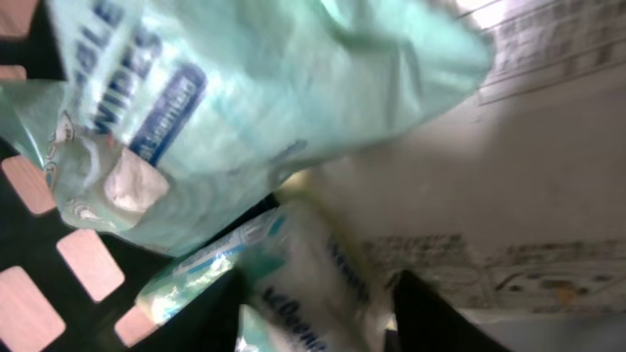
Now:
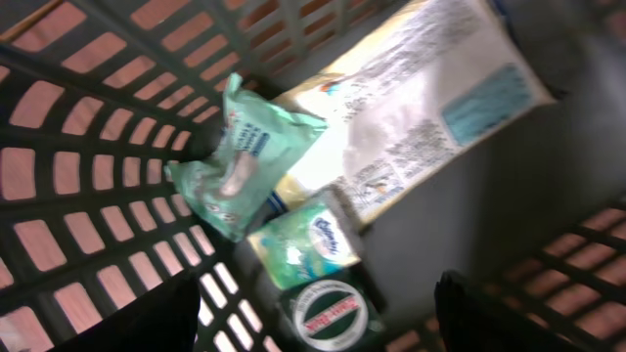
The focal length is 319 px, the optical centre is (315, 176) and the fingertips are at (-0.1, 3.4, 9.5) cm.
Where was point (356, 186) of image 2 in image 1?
[489, 266]
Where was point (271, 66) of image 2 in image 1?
out of view
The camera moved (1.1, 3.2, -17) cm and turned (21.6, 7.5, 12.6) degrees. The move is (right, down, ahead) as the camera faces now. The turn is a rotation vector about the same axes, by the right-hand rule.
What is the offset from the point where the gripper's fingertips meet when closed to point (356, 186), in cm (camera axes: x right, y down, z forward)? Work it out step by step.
In image 1: (489, 266)
Lens distortion: small
Corrected for the turn = (489, 266) rotated by (-21.6, -7.5, -12.6) degrees = (493, 361)
Parallax in y = 361 − 186 = 175 px
Pixels from centre = 361 − 176 = 185 px
Depth = (focal length × move down − pixels from centre × move ahead) ÷ parallax = (319 × 3.2 − 185 × (-17)) ÷ 175 = (1020.8 − (-3145)) ÷ 175 = 4165.8 ÷ 175 = 23.8 cm
Right of the camera = (x − centre x) × depth ÷ focal length = (356 − 315) × 23.8 ÷ 319 = 3.1 cm
Down from the camera = (y − centre y) × depth ÷ focal length = (186 − 176) × 23.8 ÷ 319 = 0.7 cm
From the fingertips = (right, down, depth) − fingertips = (3.1, 0.7, 23.8) − (-0.1, 3.4, 9.5) = (3.2, -2.7, 14.3) cm
Would closing now pinch that exact spot? no
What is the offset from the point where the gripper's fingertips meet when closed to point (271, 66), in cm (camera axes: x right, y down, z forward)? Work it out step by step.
In image 1: out of view, so can't triangulate
Depth by eye ≈ 23.8 cm
Right of the camera = (x − centre x) × depth ÷ focal length = (271 − 315) × 23.8 ÷ 319 = -3.3 cm
Down from the camera = (y − centre y) × depth ÷ focal length = (66 − 176) × 23.8 ÷ 319 = -8.2 cm
From the fingertips = (right, down, depth) − fingertips = (-3.3, -8.2, 23.8) − (-0.1, 3.4, 9.5) = (-3.2, -11.6, 14.3) cm
Would closing now pinch that exact spot? no
